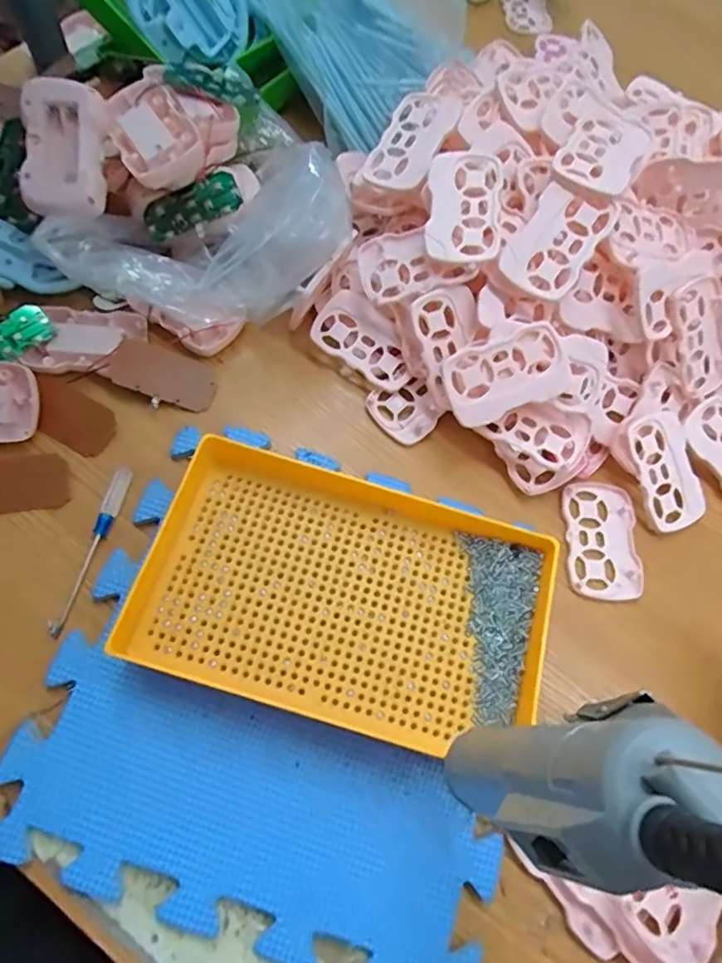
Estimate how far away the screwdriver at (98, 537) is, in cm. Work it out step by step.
Opposite edges: (127, 468), (54, 639)
Actual size across the view ≈ 12.3 cm
Size in the image = √((127 - 54)² + (639 - 468)²) = 186 px
Focal length ≈ 570 px
Distance from the camera = focal length × actual size / size in the image = 570 × 12.3 / 186 = 37.7 cm
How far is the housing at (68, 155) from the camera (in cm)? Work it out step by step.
Opposite edges: (65, 78), (62, 215)
Actual size across the view ≈ 9.4 cm
Size in the image = √((65 - 62)² + (215 - 78)²) = 137 px
Distance from the camera = focal length × actual size / size in the image = 570 × 9.4 / 137 = 39.1 cm
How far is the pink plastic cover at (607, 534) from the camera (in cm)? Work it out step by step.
Opposite edges: (597, 482), (608, 601)
Actual size across the view ≈ 8.8 cm
Size in the image = √((608 - 597)² + (601 - 482)²) = 120 px
Distance from the camera = focal length × actual size / size in the image = 570 × 8.8 / 120 = 41.8 cm
